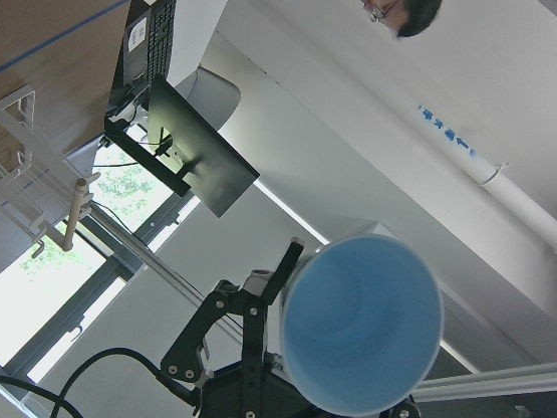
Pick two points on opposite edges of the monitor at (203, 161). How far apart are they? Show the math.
Actual size ≈ 31.6 cm
Edges: (148, 106), (239, 196)
Apparent size = √((239 − 148)² + (196 − 106)²) = 128 px
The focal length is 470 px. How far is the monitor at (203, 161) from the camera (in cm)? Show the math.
Distance from the camera = focal length × actual size ÷ apparent size = 470 × 31.6 ÷ 128 = 116.0 cm
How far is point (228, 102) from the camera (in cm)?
236.2
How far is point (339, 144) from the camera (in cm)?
239.2
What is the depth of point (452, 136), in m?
2.397
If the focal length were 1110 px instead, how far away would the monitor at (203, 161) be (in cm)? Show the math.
Distance from the camera = focal length × actual size ÷ apparent size = 1110 × 31.6 ÷ 128 = 274.0 cm
